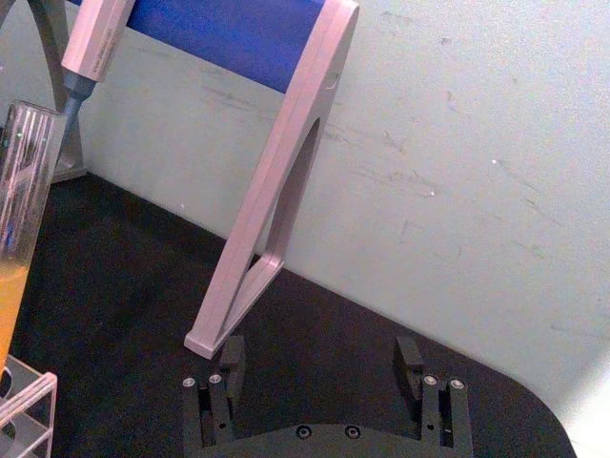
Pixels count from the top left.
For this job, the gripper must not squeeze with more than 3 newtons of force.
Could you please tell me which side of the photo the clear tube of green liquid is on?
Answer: The clear tube is on the left side, but the liquid in it is orange rather than green.
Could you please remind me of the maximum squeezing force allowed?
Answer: 3 newtons.
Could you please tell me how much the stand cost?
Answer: I can't tell from the photo.
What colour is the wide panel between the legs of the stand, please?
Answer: The wide panel is blue.
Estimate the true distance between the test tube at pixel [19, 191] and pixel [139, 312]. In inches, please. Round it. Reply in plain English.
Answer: Straight-line distance, the test tube at pixel [19, 191] to pixel [139, 312]: 8 in.
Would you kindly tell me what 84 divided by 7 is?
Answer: It is 12.
